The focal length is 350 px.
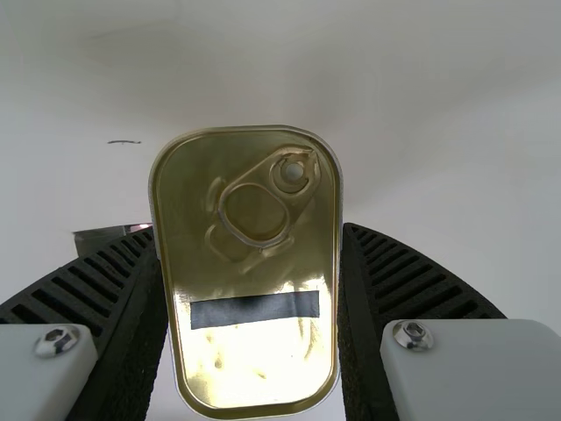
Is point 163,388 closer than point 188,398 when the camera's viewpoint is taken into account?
No

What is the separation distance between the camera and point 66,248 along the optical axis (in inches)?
9.61

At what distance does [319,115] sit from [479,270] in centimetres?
14.5

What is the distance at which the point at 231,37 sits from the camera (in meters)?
0.213

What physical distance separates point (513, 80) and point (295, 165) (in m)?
0.182

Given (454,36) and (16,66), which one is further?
(16,66)

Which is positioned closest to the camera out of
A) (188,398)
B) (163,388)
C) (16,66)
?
(188,398)

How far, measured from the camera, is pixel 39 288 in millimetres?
79

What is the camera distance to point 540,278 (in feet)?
0.727

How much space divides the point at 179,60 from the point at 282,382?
0.196 m

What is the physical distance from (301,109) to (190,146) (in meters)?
0.134

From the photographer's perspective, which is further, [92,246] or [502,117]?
[92,246]

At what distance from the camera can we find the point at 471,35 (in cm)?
20.2

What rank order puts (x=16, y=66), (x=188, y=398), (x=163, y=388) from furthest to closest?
(x=163, y=388), (x=16, y=66), (x=188, y=398)

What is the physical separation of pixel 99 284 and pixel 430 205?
0.196 m

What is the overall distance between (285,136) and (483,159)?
16.9cm

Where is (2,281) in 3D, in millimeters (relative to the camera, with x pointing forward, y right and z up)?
(252, -207, -53)

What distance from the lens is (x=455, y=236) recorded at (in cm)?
22.1

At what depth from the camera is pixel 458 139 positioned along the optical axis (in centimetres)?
21.2

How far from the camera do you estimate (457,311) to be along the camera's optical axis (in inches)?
2.95

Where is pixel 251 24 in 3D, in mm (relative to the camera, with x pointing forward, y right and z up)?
(211, -19, 114)

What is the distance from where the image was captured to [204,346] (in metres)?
0.105

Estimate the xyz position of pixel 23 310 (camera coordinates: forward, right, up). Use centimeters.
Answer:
(7.5, -5.7, -2.2)
